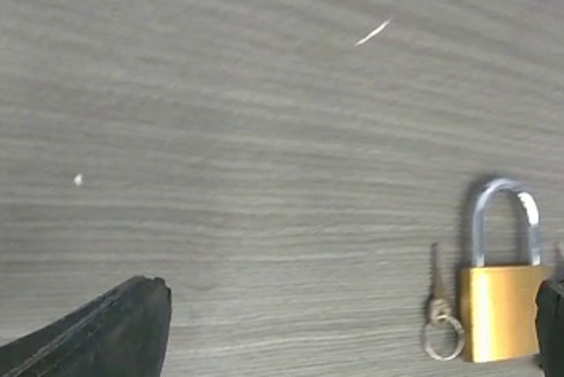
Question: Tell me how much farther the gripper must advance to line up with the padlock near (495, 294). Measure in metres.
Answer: Approximately 0.099 metres

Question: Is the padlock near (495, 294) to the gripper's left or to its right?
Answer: Right

